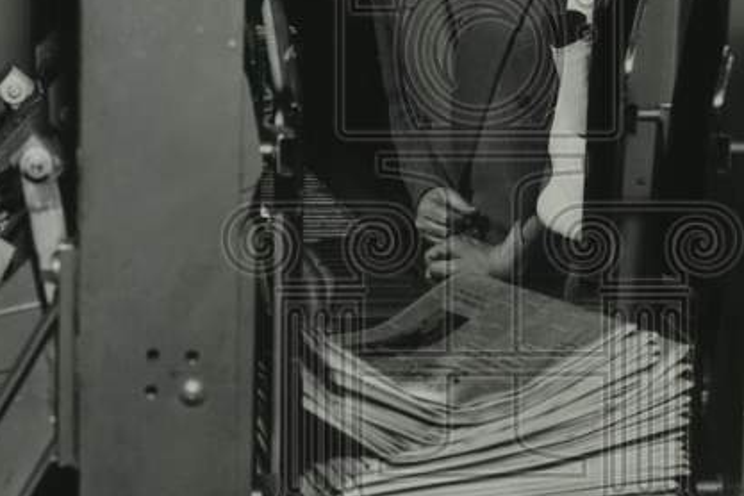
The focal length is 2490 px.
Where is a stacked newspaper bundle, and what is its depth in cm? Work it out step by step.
Location: (496, 439)
Endpoints: (304, 475), (686, 436)
Size in pixels = √((686 − 304)² + (475 − 436)²) = 384 px
Real size ≈ 42.2 cm
Distance = focal length × real size / size in pixels = 2490 × 42.2 / 384 = 273.6 cm
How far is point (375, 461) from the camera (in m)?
2.717
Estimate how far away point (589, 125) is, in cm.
325.8
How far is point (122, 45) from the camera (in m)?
2.503
